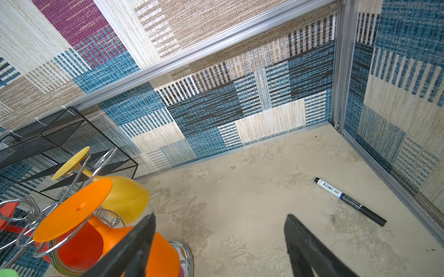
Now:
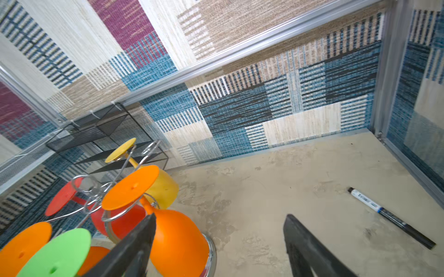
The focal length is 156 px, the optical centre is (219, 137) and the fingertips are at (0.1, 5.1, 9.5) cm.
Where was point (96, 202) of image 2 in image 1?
[34, 231]
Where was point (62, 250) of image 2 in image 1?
out of view
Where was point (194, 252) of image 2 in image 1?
[161, 270]
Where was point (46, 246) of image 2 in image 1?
out of view
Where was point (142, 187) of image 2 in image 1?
[90, 206]
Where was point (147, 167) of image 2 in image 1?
[99, 181]
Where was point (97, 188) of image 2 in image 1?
[35, 213]
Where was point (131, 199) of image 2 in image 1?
[75, 222]
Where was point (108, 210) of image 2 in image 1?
[45, 241]
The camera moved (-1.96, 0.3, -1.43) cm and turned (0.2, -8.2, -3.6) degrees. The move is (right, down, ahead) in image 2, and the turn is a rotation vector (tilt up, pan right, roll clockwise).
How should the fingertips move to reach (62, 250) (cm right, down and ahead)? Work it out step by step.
In image 1: out of view, so can't triangulate
Estimated depth ≈ 18.8 cm
Right of the camera ≈ -19.0 cm
Down from the camera ≈ 12.8 cm
From the fingertips = (right, down, depth) − fingertips = (-19.0, 12.8, 18.8) − (0.1, 5.1, 9.5) = (-19.1, 7.7, 9.3) cm
Is that point where the fingertips would close? no
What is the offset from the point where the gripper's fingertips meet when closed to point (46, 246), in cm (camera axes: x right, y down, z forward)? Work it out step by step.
In image 1: out of view, so can't triangulate
Estimated depth ≈ 19.8 cm
Right of the camera ≈ -22.0 cm
Down from the camera ≈ 13.0 cm
From the fingertips = (right, down, depth) − fingertips = (-22.0, 13.0, 19.8) − (0.1, 5.1, 9.5) = (-22.1, 7.9, 10.3) cm
Is that point where the fingertips would close? no
